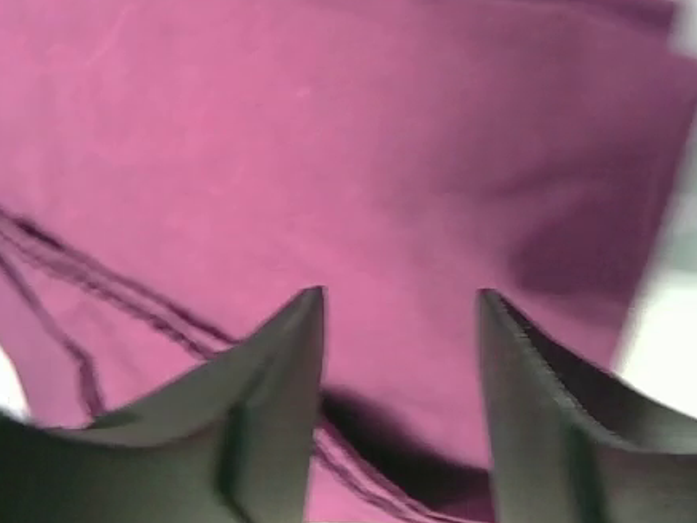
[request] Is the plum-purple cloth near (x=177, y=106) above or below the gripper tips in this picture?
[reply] Above
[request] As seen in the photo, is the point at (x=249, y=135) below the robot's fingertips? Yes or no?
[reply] No
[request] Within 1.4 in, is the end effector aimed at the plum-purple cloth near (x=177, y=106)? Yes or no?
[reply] No
